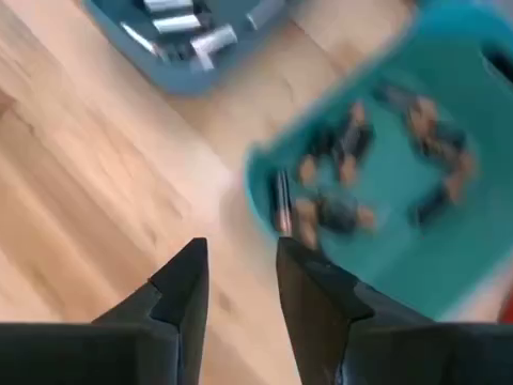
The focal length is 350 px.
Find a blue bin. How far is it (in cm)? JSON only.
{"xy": [426, 265], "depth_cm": 24.5}
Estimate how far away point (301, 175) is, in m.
0.27
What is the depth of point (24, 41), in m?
0.30
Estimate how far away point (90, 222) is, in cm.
27.4
